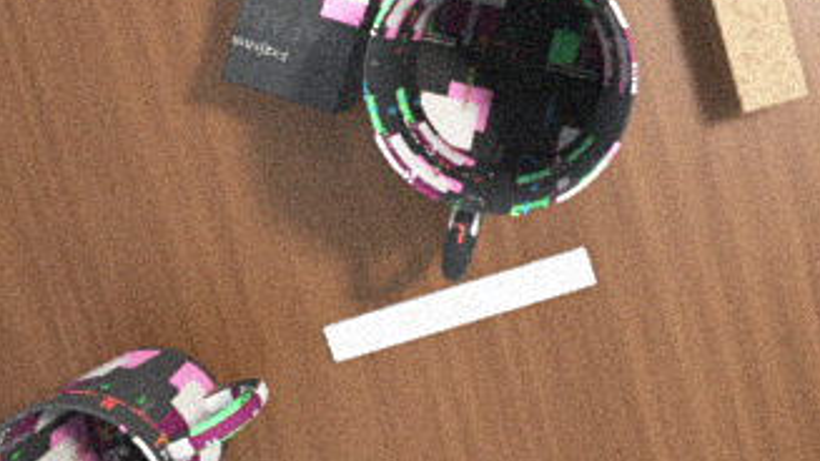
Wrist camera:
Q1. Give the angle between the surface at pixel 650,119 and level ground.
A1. about 0°

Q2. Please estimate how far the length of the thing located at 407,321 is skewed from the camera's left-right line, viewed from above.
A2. about 19°

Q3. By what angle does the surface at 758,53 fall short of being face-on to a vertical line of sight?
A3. about 0°

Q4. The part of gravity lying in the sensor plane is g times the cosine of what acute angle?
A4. about 77°

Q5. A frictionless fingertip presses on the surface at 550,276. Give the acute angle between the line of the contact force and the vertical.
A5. about 1°

